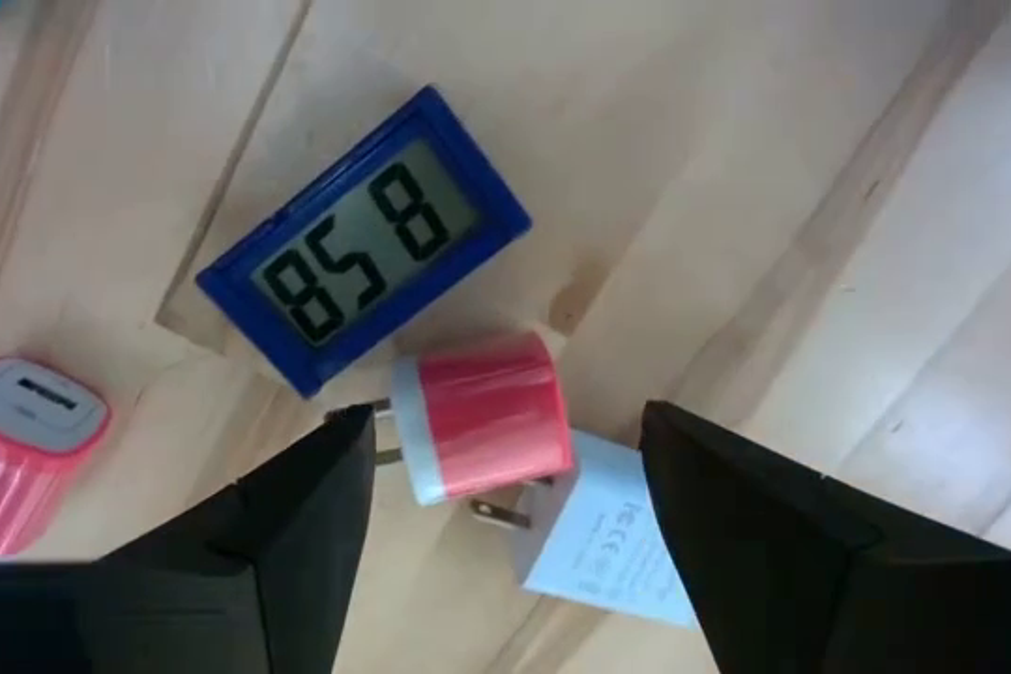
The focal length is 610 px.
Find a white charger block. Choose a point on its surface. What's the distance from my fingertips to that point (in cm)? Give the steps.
Where the fingertips would meet: at (522, 434), depth ≈ 10.9 cm
White charger block: at (592, 558), depth ≈ 15.0 cm
Forward = object depth − fingertip depth = 15.0 − 10.9 = 4.1 cm
Right of the fingertips ≈ 2.2 cm
Down from the fingertips ≈ 3.8 cm
Distance = √(forward² + right² + down²) = √(4.1² + 2.2² + 3.8²) = 6.0 cm
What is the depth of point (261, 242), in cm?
12.8
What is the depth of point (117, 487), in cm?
16.0
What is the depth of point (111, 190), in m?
0.136
